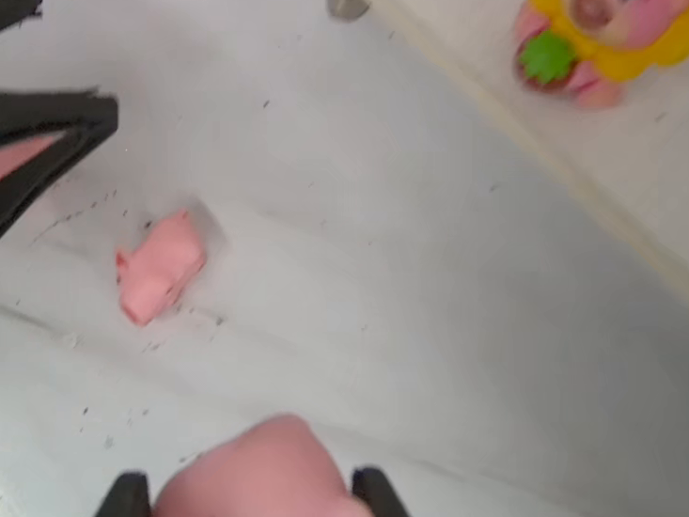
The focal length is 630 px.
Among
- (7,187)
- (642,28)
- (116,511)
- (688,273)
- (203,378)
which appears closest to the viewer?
(116,511)

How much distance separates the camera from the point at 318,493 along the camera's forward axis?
93 millimetres

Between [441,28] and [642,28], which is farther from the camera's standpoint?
[441,28]

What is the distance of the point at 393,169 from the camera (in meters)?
0.32

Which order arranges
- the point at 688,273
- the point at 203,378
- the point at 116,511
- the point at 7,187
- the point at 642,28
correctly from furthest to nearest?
the point at 203,378 > the point at 688,273 > the point at 642,28 > the point at 7,187 > the point at 116,511

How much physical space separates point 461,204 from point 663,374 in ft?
0.34

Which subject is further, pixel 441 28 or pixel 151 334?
pixel 151 334

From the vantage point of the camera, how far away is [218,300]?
296mm

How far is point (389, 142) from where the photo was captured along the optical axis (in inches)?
12.59

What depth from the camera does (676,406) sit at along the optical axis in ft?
0.99

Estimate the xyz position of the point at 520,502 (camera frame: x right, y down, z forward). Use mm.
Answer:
(67, 88, 289)

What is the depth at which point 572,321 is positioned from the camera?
30.7 centimetres

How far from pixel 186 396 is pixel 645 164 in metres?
0.20

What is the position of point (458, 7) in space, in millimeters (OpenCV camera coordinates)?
(46, -100, 265)

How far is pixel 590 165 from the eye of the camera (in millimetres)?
252

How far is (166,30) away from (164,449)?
0.20 metres

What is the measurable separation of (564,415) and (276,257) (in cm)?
13.6

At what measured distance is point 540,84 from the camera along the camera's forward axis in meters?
0.24

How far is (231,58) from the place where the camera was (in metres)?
0.32

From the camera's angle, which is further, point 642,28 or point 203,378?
point 203,378

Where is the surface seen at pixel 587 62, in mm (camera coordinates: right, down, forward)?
(85, -67, 235)

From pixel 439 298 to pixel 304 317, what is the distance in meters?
0.06

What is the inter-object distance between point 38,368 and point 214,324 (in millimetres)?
83
